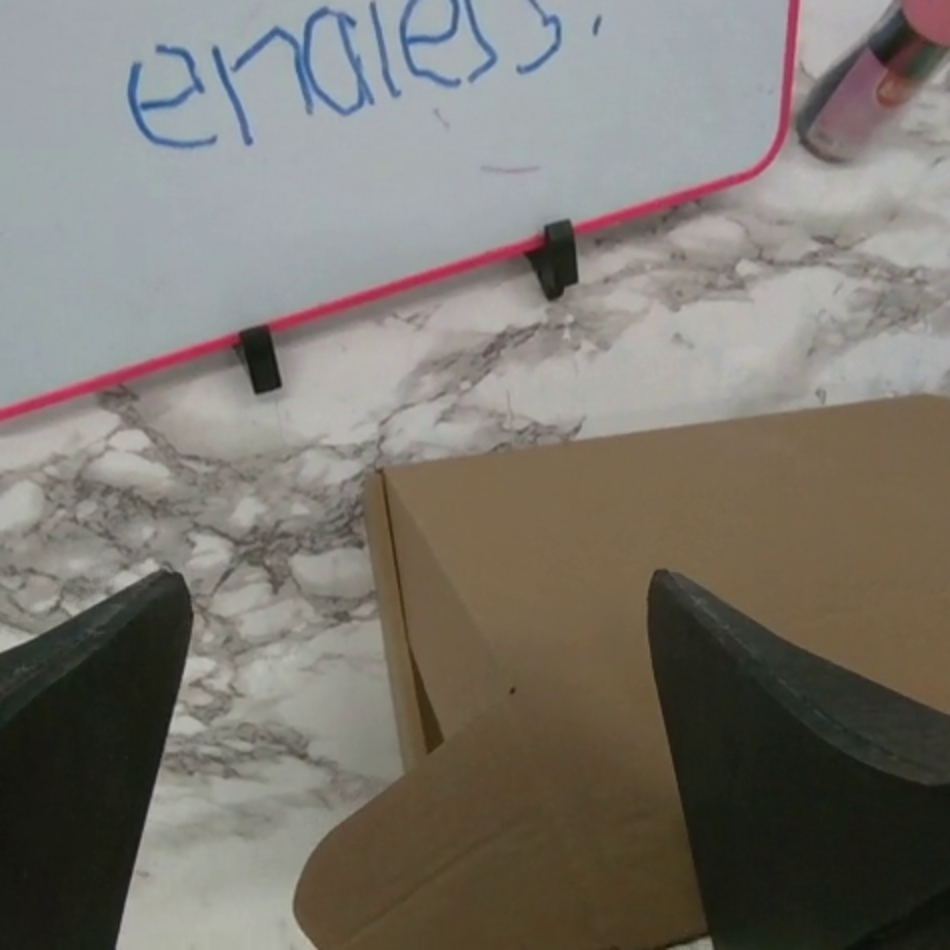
**If you stood opposite the camera facing the lens, which side is the pink-capped bottle seen at (901,41) on, right or left?**
left

**Hooking the whiteboard seen at (105,175) and towing it leftward across the picture would take it which way, away from the centre or toward the centre?**
away from the centre

**Would shifting the gripper slightly rightward, as seen by the camera, bring it nearer to the pink-capped bottle seen at (901,41)?**
yes

**If the photo were flipped vertically, which side would the whiteboard seen at (105,175) be on, right or left?**
left

